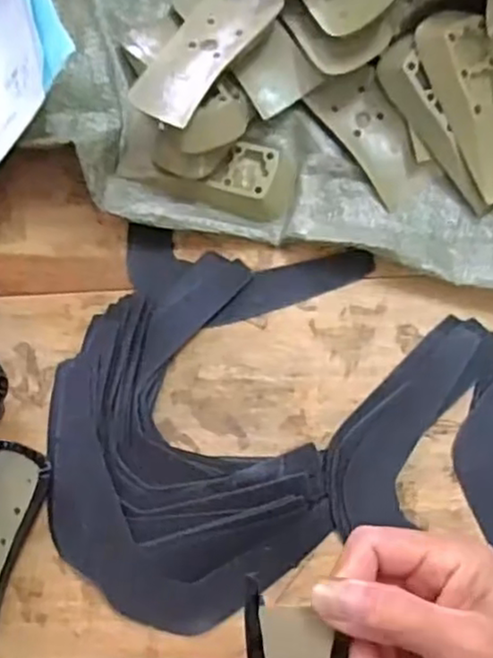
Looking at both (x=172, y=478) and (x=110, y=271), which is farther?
(x=110, y=271)

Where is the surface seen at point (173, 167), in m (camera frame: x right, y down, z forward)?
(-0.046, -0.093, 0.425)

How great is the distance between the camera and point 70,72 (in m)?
0.41

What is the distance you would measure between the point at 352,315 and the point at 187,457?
0.432ft

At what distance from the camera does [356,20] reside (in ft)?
1.39

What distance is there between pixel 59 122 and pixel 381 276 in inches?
8.30

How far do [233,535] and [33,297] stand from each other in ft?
0.64

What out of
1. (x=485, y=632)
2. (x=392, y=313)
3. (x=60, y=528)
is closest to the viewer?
(x=485, y=632)

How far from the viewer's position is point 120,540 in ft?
1.19

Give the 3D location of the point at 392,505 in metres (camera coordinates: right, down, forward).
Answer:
(0.084, 0.103, 0.377)

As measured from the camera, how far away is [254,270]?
0.42m

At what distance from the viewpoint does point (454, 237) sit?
42.2cm

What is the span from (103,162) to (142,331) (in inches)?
4.07

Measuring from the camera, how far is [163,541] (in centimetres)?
36.4

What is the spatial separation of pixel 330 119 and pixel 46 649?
362mm

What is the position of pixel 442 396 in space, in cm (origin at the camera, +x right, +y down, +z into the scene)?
(11.3, 4.2, 39.5)

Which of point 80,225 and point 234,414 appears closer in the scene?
point 234,414

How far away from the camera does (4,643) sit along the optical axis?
35.6cm

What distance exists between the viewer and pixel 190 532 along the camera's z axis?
1.194ft

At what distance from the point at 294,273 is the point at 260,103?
10.4 centimetres

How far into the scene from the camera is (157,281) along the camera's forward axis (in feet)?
1.38

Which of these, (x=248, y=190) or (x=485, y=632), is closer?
(x=485, y=632)

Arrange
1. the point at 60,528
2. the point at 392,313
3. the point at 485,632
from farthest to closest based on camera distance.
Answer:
the point at 392,313 → the point at 60,528 → the point at 485,632
